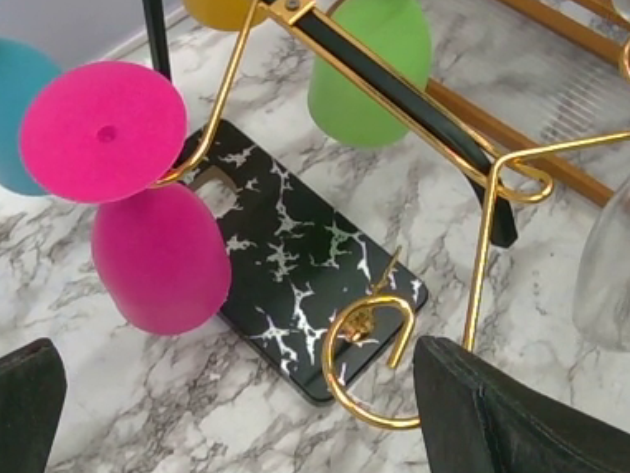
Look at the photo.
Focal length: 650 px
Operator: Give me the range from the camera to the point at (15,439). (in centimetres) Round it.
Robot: 11
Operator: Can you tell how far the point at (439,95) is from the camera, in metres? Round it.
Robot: 0.65
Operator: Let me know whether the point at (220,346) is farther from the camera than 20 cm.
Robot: yep
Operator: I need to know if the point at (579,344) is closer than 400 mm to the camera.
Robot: nope
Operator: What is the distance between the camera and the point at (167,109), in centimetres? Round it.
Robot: 29
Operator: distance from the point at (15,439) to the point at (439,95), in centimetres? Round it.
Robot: 59
